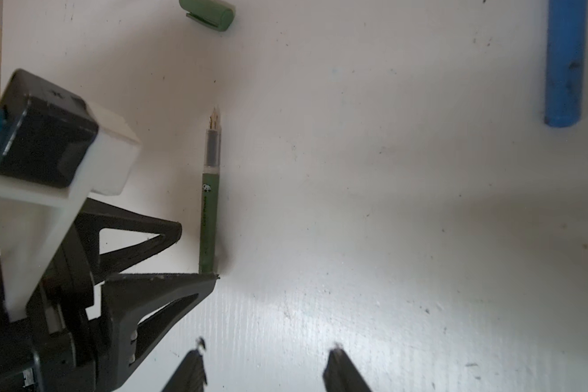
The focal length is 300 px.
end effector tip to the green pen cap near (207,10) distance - 9.0 in
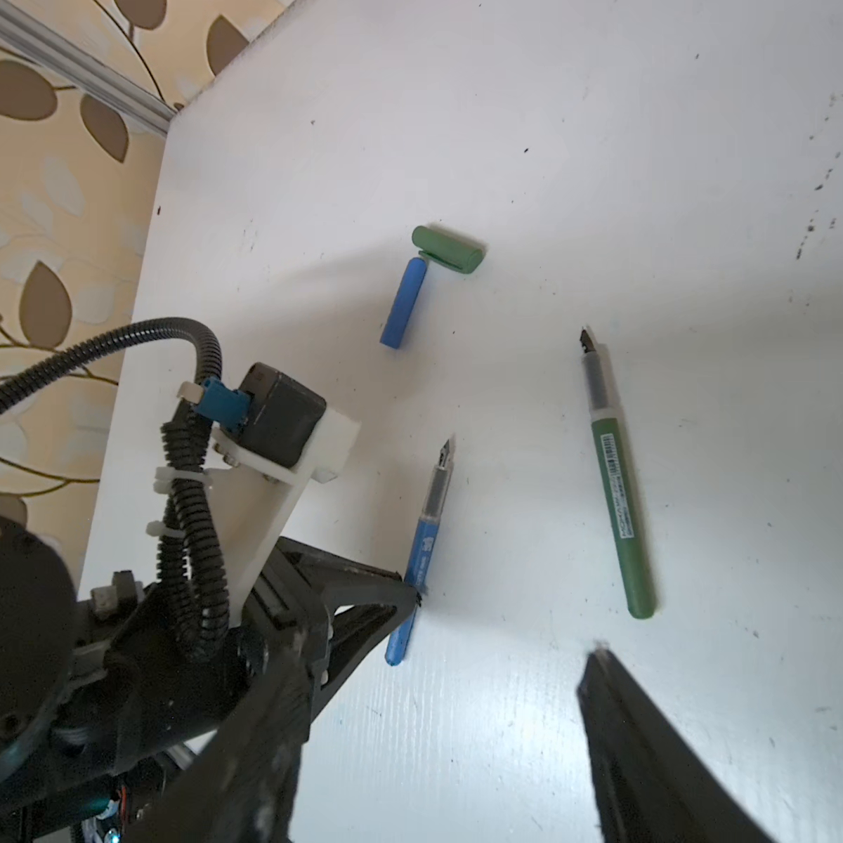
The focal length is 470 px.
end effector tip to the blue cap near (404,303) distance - 9.8 in
